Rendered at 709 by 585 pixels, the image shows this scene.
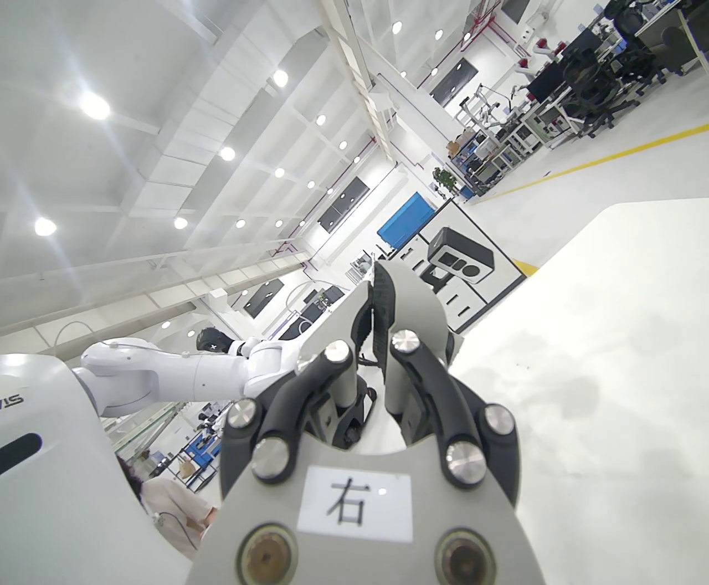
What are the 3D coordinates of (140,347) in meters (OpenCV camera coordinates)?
(-0.387, 0.121, 0.448)

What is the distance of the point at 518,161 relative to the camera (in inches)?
198.81

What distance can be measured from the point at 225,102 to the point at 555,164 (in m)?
4.40

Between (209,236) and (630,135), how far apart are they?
18.888 feet

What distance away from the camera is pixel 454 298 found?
2.28 m

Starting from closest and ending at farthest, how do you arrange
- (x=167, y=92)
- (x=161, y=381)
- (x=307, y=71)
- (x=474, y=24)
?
(x=161, y=381) < (x=167, y=92) < (x=307, y=71) < (x=474, y=24)

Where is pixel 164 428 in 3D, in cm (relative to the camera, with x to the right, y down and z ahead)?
(-337.3, 261.3, 435.0)

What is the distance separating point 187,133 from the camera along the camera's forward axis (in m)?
2.96

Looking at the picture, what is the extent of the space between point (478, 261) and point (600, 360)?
7.97 inches

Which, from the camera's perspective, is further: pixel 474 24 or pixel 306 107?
pixel 474 24

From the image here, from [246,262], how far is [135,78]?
4030 mm

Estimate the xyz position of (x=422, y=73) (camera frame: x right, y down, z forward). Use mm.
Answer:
(1451, -4570, 5741)

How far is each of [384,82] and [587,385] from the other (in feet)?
17.71

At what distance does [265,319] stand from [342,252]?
230.1cm

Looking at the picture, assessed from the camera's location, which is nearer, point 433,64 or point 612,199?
point 612,199

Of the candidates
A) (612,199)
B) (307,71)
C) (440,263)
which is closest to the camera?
(440,263)

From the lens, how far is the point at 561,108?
3.43m

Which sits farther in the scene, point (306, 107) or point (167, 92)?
point (306, 107)

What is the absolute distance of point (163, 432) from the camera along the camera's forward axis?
4349mm

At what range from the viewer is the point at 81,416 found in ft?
1.00

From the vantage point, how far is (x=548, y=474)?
0.818ft

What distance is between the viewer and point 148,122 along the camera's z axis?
2.69 meters

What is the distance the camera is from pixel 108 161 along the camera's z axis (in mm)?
2639
